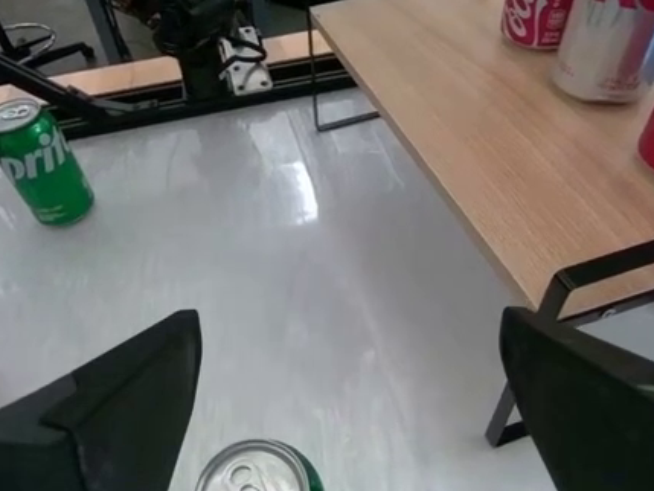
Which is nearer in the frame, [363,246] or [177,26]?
[363,246]

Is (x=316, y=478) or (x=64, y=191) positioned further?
(x=64, y=191)

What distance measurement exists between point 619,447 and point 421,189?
477 mm

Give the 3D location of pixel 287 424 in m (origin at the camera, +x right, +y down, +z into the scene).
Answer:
(-0.030, 0.135, 0.366)

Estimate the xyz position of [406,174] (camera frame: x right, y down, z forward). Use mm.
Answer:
(87, -79, 558)

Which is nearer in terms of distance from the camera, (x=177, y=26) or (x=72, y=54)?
(x=177, y=26)

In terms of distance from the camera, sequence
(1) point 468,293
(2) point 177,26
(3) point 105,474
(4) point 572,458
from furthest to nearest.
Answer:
(2) point 177,26
(1) point 468,293
(4) point 572,458
(3) point 105,474

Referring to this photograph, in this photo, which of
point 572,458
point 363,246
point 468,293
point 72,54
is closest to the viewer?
point 572,458

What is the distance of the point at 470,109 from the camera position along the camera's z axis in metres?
0.37

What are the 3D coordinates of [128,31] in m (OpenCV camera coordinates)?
(-0.946, -1.019, 2.321)

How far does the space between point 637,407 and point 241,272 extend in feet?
1.38

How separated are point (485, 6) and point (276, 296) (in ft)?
1.14

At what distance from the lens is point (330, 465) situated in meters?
0.34

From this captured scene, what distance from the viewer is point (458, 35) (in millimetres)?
455

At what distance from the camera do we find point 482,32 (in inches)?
17.97

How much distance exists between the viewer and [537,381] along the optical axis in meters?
0.09

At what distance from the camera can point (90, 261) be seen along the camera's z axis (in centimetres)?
49.1

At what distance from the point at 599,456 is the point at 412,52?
414 mm

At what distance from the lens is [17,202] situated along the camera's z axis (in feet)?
1.85

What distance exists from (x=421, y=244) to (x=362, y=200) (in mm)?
87

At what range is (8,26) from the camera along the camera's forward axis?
2.56 metres

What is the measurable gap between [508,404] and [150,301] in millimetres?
316

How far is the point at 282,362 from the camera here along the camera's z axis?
0.40 metres
